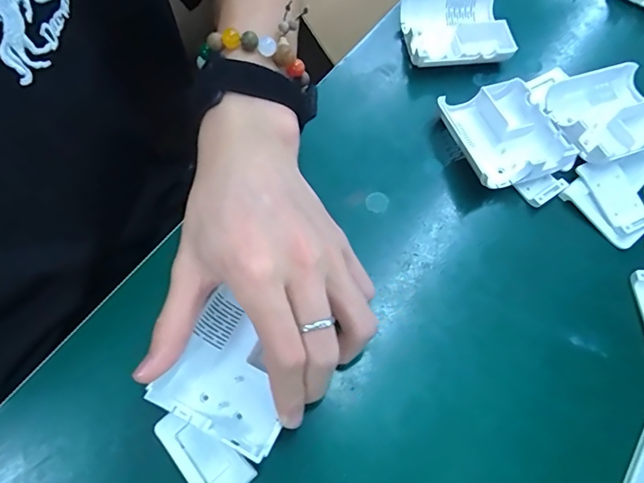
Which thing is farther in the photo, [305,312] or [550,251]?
[550,251]

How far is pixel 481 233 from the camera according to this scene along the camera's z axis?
0.29 meters

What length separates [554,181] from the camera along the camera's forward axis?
0.30 meters

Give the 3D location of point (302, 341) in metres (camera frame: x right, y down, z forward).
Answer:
(-0.009, 0.046, 0.198)

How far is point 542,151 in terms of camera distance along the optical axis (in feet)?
0.96

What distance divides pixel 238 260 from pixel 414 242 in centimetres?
13.5

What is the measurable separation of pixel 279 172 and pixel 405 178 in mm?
111

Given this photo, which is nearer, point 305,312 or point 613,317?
point 305,312

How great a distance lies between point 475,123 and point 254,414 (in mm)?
252

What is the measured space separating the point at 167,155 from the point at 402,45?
0.20 m

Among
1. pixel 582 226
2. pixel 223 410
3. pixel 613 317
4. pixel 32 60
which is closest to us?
pixel 32 60

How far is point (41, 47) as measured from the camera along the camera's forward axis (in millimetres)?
193

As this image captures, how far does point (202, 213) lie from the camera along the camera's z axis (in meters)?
0.21

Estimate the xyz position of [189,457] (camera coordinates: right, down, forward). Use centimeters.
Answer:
(-7.0, 11.4, 22.8)

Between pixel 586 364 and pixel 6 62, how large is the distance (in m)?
0.33

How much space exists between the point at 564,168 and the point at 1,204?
13.81 inches

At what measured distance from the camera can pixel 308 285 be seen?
0.20 m

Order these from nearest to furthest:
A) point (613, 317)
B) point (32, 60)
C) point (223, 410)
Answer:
point (32, 60), point (223, 410), point (613, 317)

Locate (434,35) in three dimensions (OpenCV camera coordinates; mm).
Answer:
(92, -170, 354)

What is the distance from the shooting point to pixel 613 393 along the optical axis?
250 mm

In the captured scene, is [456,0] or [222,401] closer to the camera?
[222,401]

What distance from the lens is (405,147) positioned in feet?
1.04

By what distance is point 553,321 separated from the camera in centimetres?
26.2
